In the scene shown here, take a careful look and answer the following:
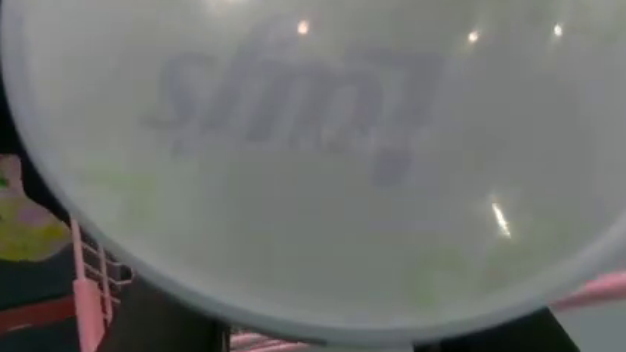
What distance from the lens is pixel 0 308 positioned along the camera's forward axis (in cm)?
59.7

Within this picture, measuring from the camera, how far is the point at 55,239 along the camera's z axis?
22.14 inches

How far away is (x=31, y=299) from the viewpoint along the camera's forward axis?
60.3cm

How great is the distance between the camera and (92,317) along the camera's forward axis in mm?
389

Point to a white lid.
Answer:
(355, 97)

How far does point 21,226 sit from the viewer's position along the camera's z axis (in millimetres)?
511
